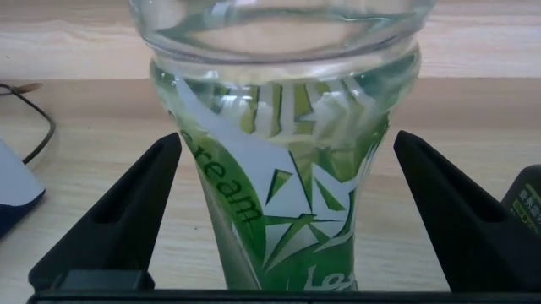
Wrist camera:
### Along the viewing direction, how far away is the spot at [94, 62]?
It's about 19 in away.

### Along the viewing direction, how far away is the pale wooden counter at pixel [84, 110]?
It's about 16 in away.

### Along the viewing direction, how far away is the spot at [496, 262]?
It's about 3 in away.

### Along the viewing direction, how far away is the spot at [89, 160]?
It's about 12 in away.

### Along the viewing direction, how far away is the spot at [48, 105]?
It's about 17 in away.

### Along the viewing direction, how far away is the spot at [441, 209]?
It's about 4 in away.

